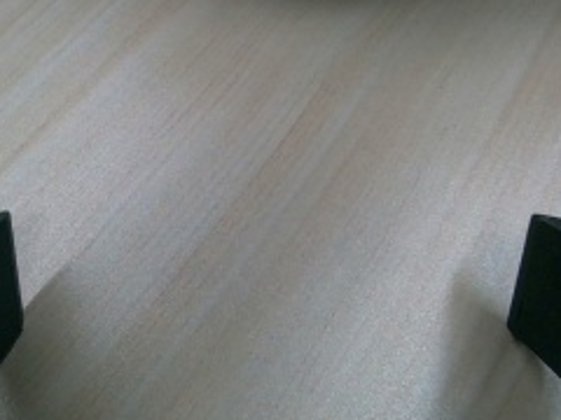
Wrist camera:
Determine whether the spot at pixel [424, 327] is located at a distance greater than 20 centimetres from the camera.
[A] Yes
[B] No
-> B
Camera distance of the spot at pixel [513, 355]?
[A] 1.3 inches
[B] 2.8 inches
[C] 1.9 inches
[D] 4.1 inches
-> D
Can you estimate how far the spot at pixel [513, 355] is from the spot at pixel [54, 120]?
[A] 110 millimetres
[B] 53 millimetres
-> A
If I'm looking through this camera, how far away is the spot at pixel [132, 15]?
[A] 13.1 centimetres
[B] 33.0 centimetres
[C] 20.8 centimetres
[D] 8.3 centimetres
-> A
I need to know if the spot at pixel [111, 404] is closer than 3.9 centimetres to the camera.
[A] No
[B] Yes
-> A
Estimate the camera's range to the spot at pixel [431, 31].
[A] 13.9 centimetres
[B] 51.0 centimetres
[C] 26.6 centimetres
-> A
